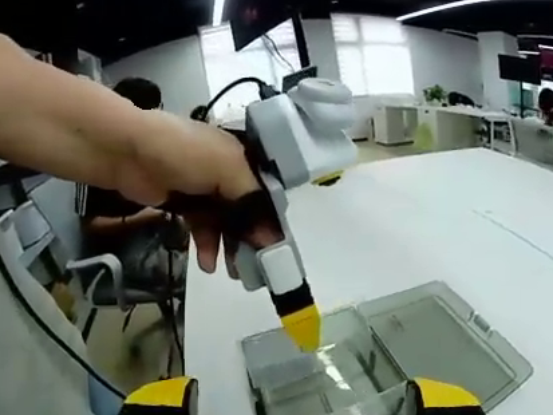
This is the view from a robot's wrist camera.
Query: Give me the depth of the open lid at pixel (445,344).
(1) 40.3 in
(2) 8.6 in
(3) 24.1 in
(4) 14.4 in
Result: 2
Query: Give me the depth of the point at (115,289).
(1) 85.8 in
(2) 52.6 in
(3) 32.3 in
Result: 3
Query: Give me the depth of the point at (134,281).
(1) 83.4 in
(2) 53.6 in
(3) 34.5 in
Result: 3
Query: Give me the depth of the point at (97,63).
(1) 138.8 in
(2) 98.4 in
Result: 2
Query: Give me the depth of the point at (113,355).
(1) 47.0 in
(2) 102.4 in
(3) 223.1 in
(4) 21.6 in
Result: 1
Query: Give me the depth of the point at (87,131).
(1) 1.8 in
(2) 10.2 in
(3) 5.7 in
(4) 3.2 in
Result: 3
